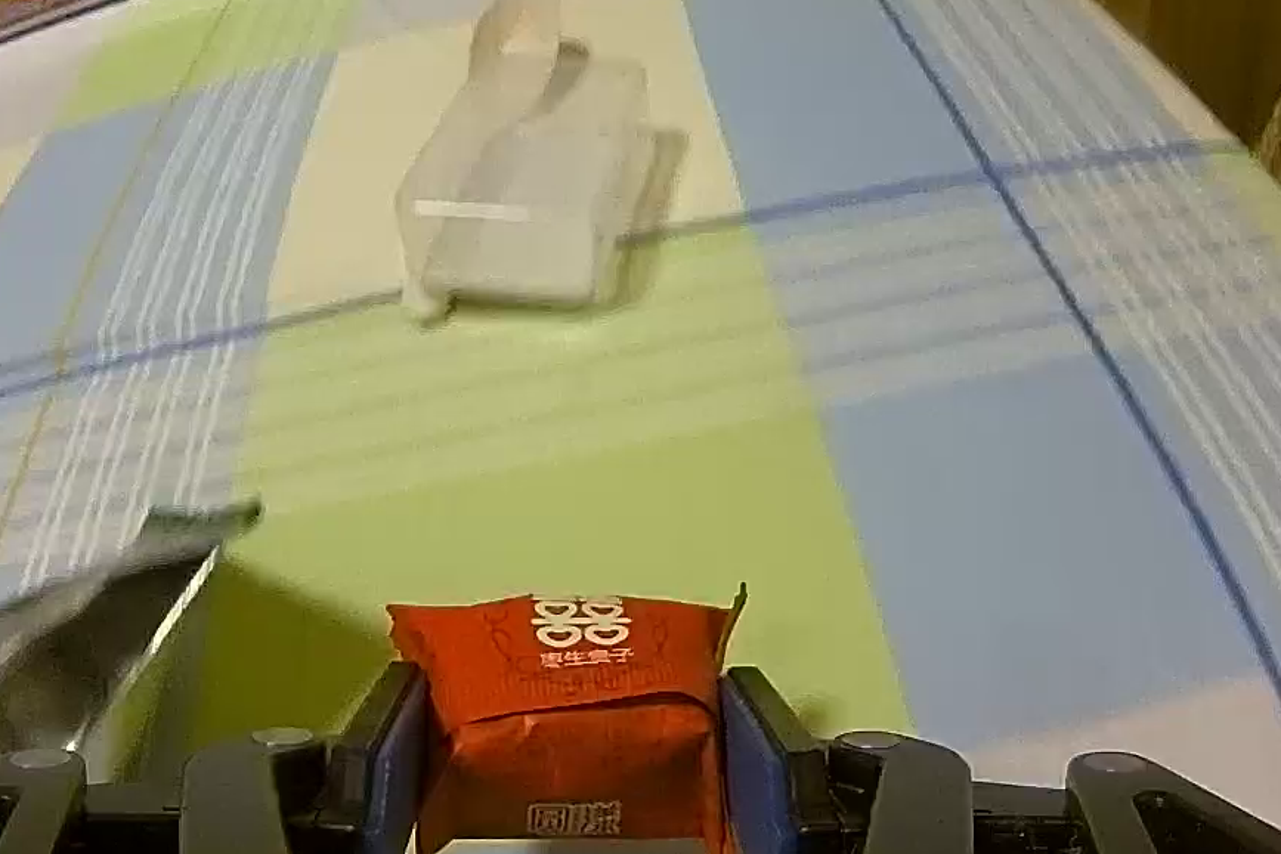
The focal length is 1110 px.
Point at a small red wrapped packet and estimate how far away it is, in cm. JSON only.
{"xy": [576, 721], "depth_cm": 13.0}
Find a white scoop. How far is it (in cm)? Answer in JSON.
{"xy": [510, 56], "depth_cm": 40.6}
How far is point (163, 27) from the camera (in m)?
0.515
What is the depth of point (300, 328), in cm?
32.0
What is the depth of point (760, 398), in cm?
26.5
